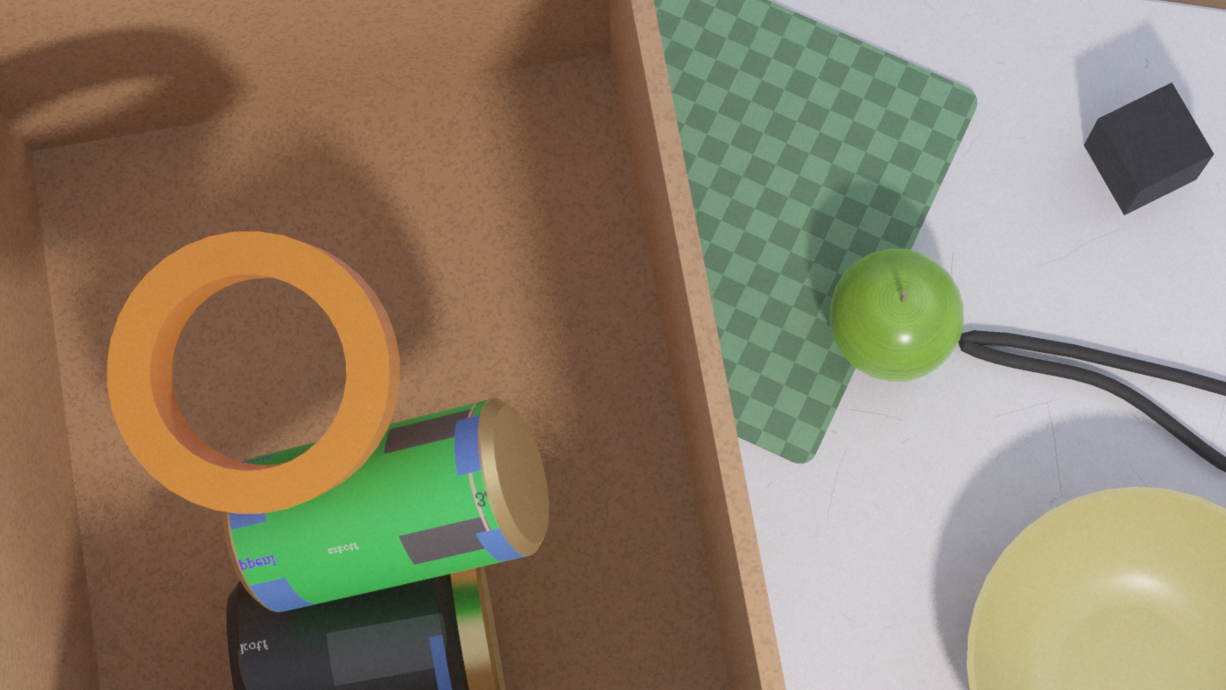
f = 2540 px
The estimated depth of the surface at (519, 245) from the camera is 1207 mm.
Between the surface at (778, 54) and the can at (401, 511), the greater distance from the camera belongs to the surface at (778, 54).
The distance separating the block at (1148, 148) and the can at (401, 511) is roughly 402 mm.
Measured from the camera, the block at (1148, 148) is 1179 mm away.
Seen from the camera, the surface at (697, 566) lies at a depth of 1169 mm.
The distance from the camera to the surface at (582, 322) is 1197 mm.
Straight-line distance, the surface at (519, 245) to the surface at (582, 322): 48 mm.
